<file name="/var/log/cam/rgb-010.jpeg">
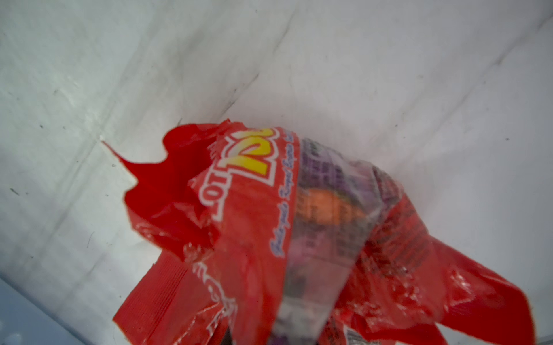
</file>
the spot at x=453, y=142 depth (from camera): 10.9 centimeters
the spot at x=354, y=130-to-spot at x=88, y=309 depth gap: 4.3 centimeters
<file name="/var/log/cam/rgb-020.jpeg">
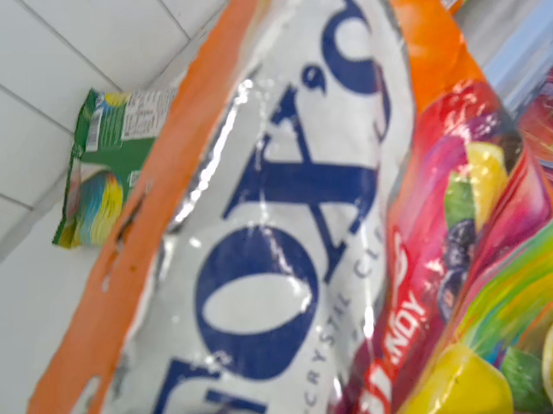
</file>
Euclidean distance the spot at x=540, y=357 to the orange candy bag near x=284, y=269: 8.6 centimeters
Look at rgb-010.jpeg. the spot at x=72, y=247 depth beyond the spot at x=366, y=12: 4.1 centimeters
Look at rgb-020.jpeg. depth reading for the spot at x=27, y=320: 38.8 centimeters
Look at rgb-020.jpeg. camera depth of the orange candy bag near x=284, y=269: 6.4 centimeters
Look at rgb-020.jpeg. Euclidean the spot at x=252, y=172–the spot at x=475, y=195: 5.2 centimeters
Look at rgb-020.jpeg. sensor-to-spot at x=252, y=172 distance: 6.4 centimeters
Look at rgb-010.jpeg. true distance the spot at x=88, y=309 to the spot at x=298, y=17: 23.4 centimeters
